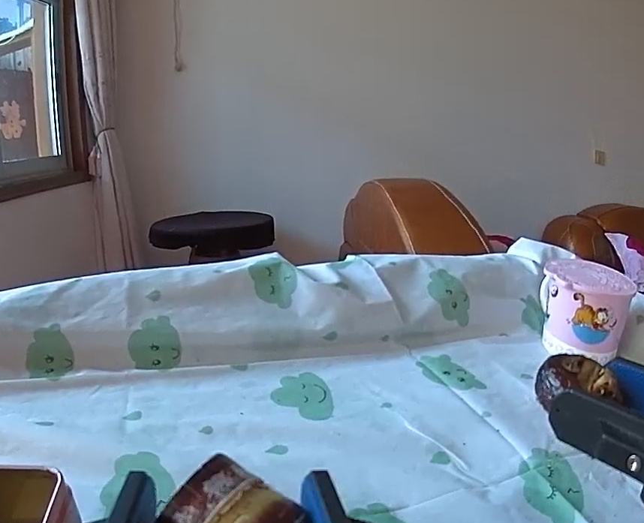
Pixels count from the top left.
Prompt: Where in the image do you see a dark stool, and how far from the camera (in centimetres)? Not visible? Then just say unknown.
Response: (212, 233), 198 centimetres

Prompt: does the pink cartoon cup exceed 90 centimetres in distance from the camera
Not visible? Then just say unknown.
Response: no

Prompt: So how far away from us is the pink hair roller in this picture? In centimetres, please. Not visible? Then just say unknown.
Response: unknown

